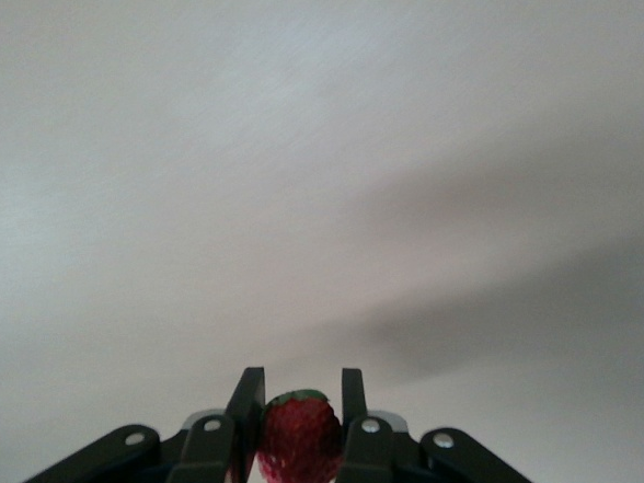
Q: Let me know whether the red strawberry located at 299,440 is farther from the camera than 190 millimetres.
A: No
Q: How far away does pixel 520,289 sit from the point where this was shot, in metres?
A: 0.202 metres
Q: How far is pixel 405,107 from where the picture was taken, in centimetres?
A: 19.3 centimetres
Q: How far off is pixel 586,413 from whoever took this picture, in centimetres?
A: 21.0 centimetres
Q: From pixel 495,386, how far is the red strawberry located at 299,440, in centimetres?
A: 13.0 centimetres
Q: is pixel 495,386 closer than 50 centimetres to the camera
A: Yes
